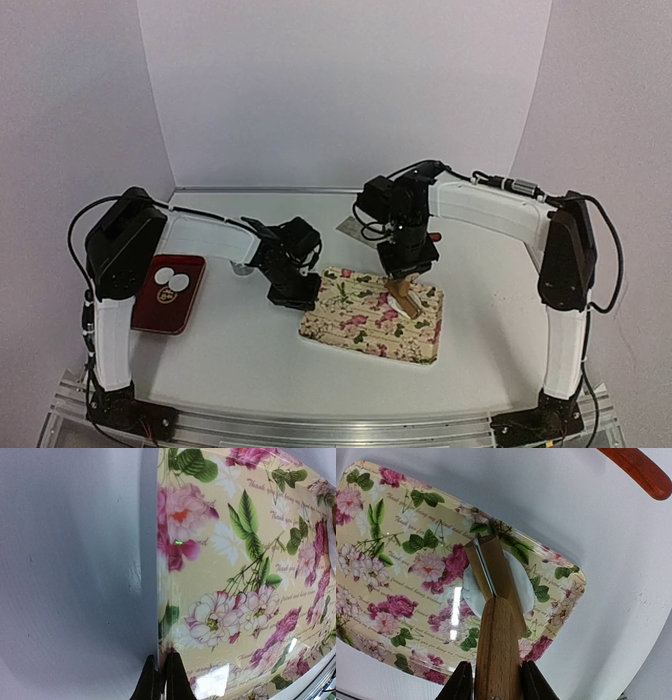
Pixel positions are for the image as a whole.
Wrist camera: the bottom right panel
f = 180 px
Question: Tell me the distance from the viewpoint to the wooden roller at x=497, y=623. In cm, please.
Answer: 11.1

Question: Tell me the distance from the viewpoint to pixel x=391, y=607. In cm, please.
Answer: 17.9

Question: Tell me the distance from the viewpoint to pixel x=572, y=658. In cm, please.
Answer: 25.5

